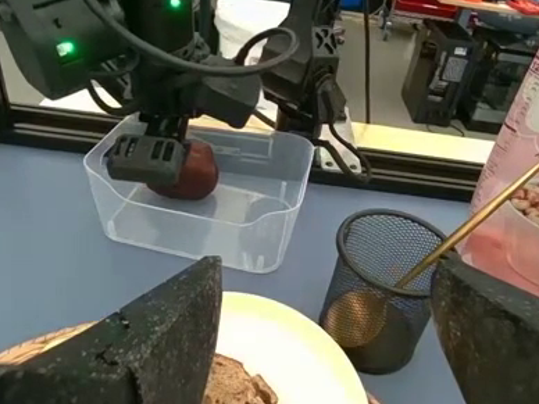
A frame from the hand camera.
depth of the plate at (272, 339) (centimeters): 32.8
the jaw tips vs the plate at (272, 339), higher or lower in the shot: higher
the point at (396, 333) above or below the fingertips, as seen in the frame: below
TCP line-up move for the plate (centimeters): 1.5 left / 15.7 down
